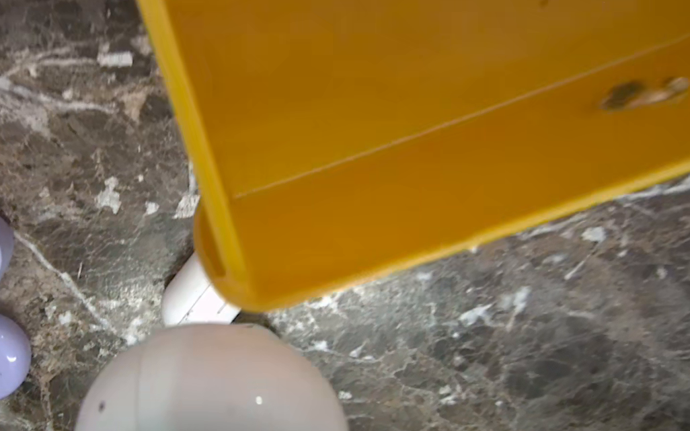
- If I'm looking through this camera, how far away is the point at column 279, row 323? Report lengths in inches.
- About 10.9 in
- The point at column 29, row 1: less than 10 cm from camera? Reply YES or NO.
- NO
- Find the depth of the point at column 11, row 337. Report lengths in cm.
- About 21.2 cm
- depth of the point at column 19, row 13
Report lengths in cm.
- About 18.9 cm
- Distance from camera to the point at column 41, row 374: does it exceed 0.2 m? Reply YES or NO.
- YES
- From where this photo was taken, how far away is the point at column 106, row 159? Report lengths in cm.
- About 22.0 cm
